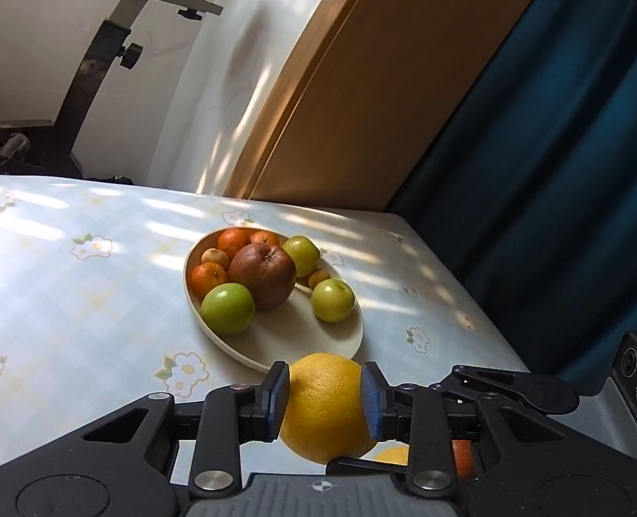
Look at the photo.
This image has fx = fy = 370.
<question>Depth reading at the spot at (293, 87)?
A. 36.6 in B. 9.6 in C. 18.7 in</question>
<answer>C. 18.7 in</answer>
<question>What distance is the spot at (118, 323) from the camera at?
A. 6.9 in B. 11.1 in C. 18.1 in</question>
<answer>B. 11.1 in</answer>
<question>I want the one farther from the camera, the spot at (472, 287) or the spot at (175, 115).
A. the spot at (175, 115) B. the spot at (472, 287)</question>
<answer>A. the spot at (175, 115)</answer>
